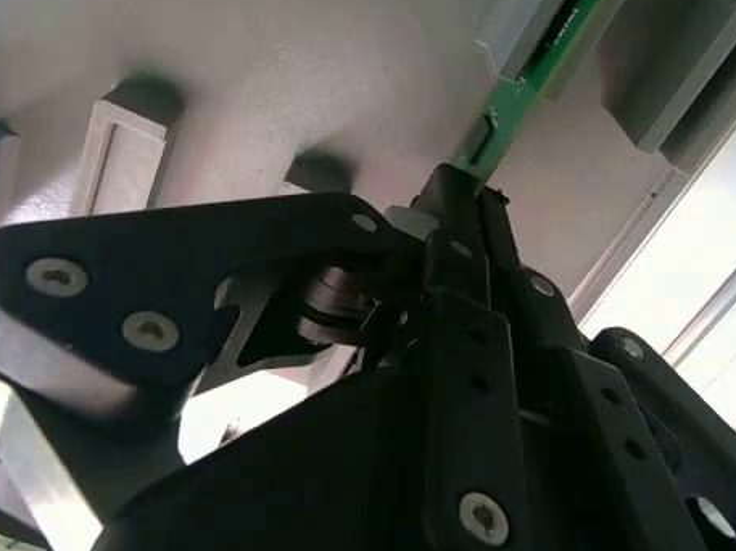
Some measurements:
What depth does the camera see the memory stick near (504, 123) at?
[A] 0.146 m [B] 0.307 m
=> [A] 0.146 m
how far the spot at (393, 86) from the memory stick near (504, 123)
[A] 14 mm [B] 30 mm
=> [B] 30 mm
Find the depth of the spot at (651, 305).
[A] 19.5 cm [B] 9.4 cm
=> [A] 19.5 cm
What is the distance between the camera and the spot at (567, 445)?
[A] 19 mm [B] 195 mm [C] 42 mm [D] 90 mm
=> [D] 90 mm
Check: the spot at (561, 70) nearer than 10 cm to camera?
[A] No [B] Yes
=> [A] No
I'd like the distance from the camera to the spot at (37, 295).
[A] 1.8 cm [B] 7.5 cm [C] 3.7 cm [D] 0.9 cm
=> [B] 7.5 cm
